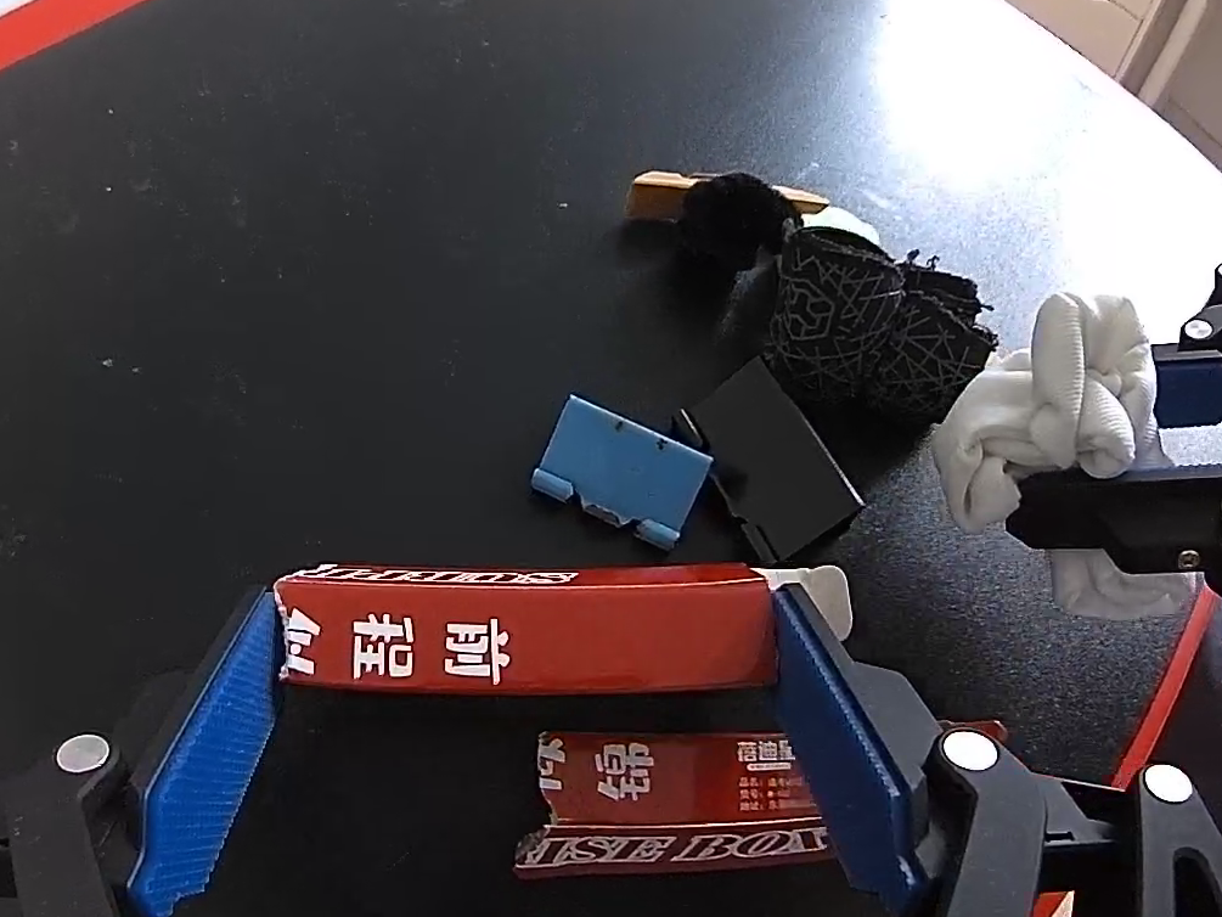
Locate any cloth and estimate the distance from the camera (cm).
<1054, 415>, 10.6 cm
